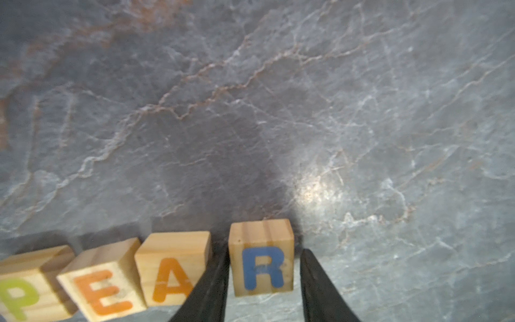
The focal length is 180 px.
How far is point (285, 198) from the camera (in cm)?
9.0
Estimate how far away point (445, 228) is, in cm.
10.1
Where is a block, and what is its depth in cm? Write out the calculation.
Pixel: (261, 243)
Endpoints: (230, 260), (294, 253)
Apparent size = sqrt((294 - 230)^2 + (260 - 253)^2) = 64 px
Real size: about 2.9 cm
Depth = focal length * real size / apparent size = 180 * 2.9 / 64 = 8.2 cm
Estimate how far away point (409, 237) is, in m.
0.10
